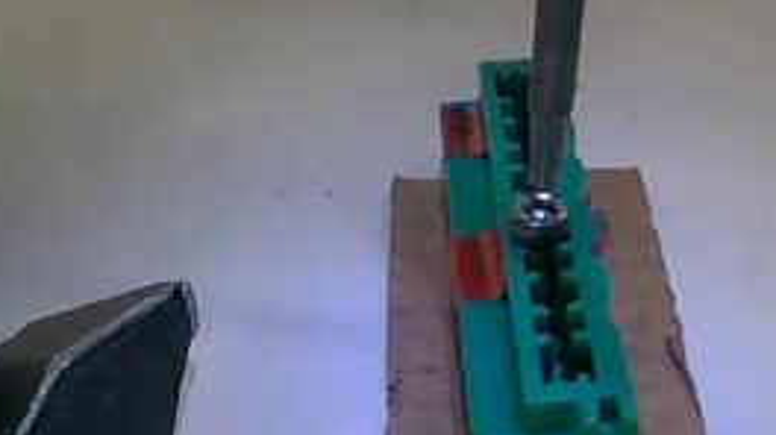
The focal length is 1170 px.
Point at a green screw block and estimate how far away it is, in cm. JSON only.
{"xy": [539, 342], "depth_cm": 8.9}
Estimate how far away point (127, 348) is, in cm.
8.6
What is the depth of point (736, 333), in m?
0.11
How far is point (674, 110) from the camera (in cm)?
12.9
